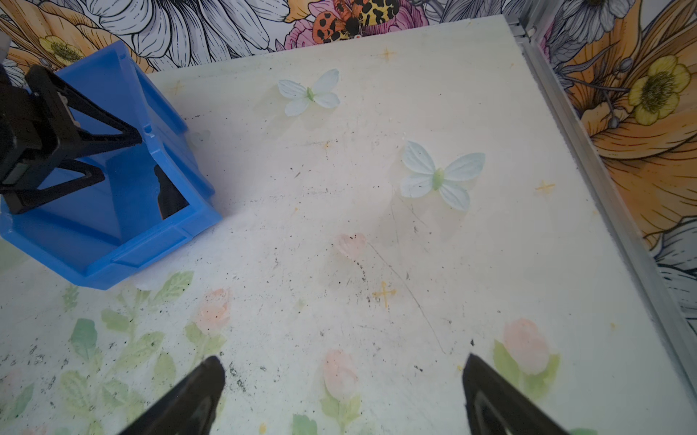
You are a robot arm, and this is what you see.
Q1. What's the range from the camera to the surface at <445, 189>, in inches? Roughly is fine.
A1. 12 inches

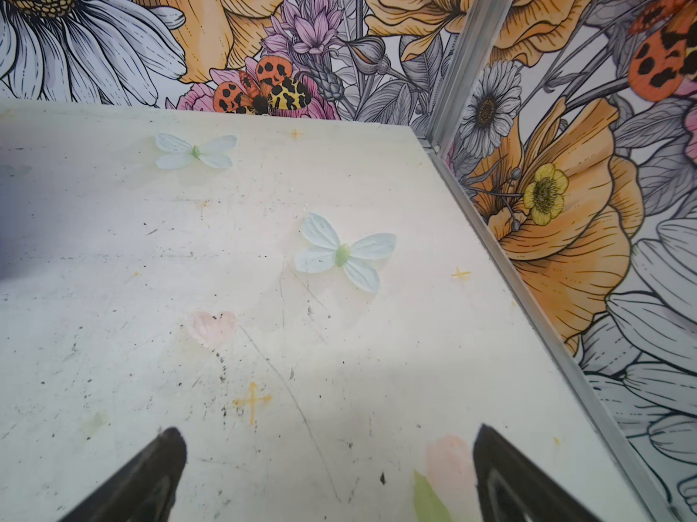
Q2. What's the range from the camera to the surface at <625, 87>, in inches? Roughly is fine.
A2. 12 inches

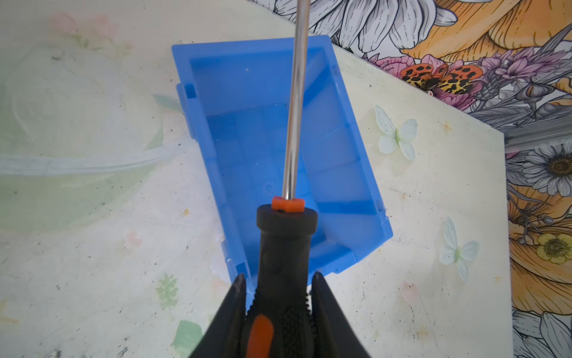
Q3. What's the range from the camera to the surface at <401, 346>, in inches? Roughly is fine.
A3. 12 inches

